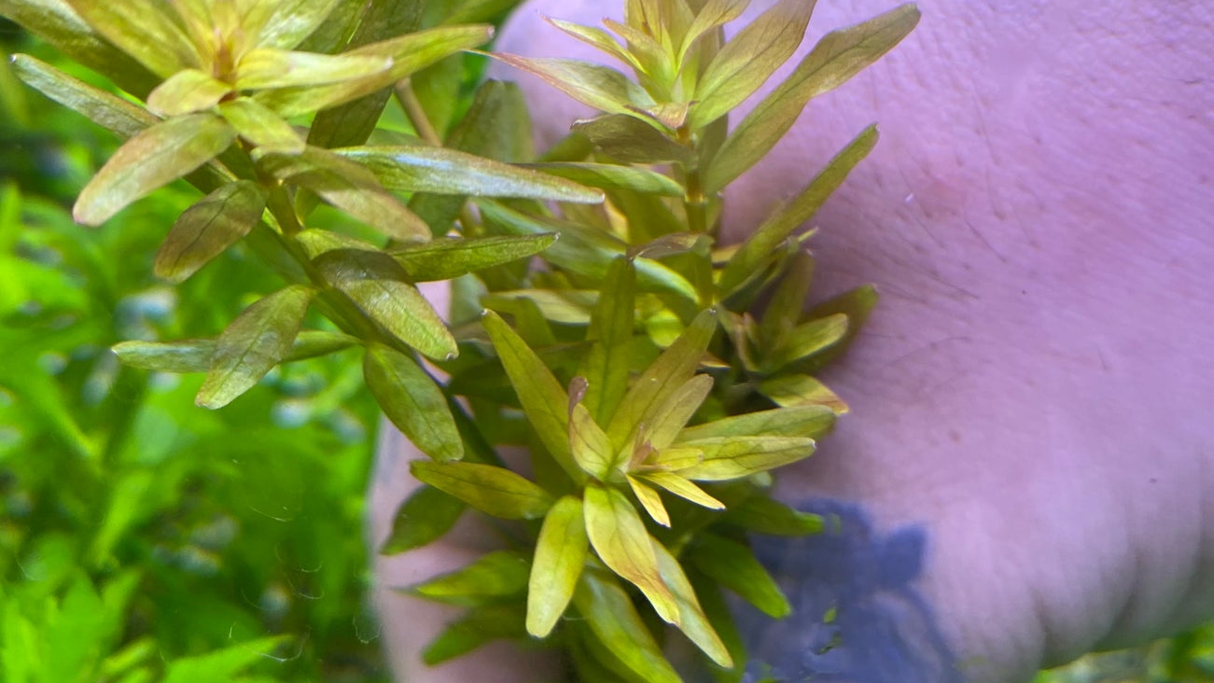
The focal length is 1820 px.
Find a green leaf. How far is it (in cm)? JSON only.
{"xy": [463, 174], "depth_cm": 19.8}
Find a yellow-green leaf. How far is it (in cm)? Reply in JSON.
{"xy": [806, 87], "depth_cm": 20.5}
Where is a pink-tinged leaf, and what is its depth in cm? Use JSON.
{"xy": [152, 164], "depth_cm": 18.5}
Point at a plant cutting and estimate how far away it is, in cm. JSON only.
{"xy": [451, 186], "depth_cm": 19.8}
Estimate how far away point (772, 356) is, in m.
0.223
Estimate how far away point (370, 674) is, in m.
0.254
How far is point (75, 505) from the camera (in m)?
0.298
